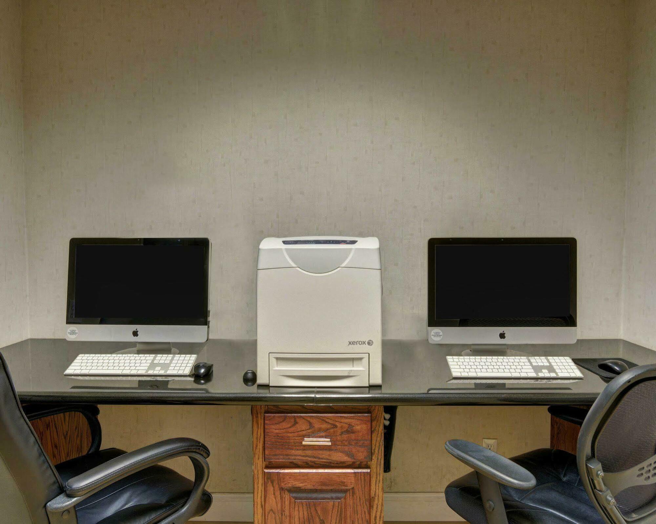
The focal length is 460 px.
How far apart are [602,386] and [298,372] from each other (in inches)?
39.5

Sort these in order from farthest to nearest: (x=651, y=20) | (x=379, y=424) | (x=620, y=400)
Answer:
(x=651, y=20), (x=379, y=424), (x=620, y=400)

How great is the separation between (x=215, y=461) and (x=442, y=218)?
159 centimetres

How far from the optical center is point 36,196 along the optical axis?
219 centimetres

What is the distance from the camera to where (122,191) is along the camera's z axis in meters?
2.18

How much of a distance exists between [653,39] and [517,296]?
126cm

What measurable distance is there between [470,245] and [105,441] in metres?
1.93

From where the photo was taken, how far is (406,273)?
2.17 m

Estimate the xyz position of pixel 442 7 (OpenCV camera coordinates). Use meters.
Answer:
(0.52, -1.17, 2.11)

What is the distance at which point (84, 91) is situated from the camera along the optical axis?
2162 millimetres

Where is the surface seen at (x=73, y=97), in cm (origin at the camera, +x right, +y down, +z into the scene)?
(-120, -77, 216)

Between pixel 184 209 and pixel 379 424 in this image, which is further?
pixel 184 209

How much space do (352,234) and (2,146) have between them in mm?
1615

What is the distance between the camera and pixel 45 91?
7.11ft

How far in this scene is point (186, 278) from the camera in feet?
6.03

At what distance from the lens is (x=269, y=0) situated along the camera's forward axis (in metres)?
2.12

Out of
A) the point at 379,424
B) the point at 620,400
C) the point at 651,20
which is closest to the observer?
the point at 620,400

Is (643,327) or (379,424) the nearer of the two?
(379,424)

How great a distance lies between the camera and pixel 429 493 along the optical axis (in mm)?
2211

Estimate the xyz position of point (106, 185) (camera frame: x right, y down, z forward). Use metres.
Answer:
(-1.05, -0.36, 2.18)

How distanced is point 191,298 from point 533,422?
1687mm

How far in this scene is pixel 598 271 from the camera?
7.09 feet
